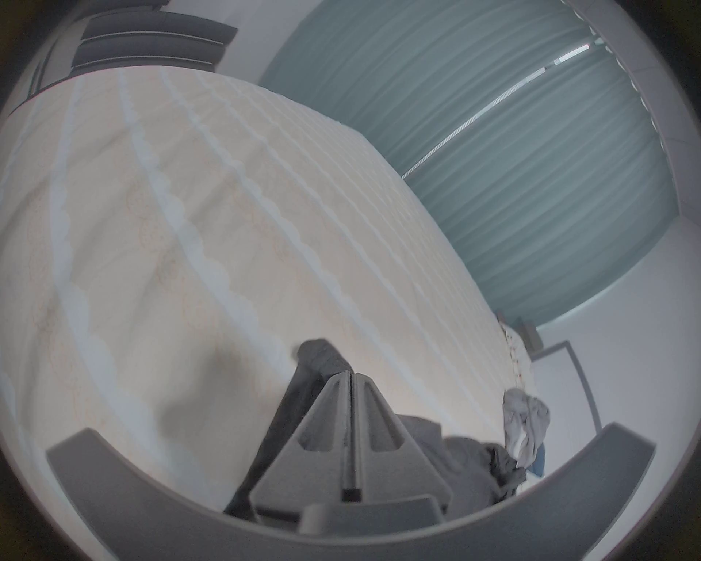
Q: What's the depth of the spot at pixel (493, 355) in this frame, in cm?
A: Close to 50.0 centimetres.
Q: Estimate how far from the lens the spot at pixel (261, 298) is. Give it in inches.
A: Approximately 4.4 inches.
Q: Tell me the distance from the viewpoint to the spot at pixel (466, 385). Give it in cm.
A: About 25.1 centimetres from the camera.
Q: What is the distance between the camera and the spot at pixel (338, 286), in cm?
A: I'd estimate 16.5 centimetres.
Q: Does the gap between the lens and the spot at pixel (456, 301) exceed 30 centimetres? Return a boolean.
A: true
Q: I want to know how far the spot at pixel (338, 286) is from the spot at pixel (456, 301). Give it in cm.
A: Straight line: 36.3 centimetres.
